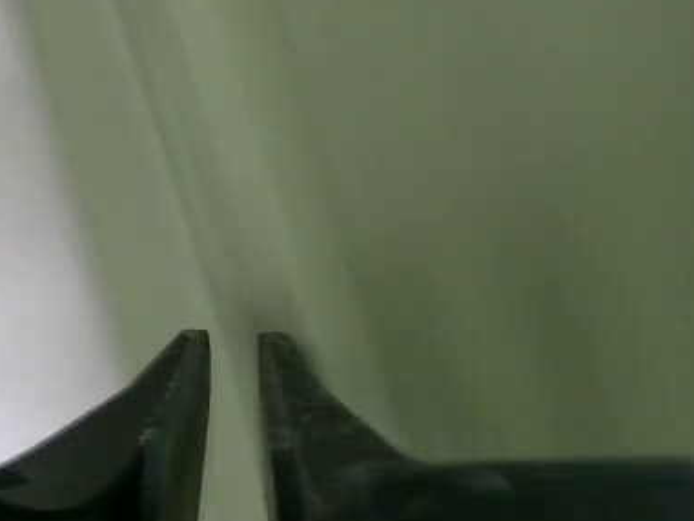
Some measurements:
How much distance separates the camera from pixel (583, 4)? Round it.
15 centimetres
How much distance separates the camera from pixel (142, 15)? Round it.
19 centimetres
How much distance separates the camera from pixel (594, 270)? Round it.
16 centimetres
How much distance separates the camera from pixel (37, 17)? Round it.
21 centimetres
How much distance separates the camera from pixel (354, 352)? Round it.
18 centimetres
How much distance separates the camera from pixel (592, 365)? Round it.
16 centimetres
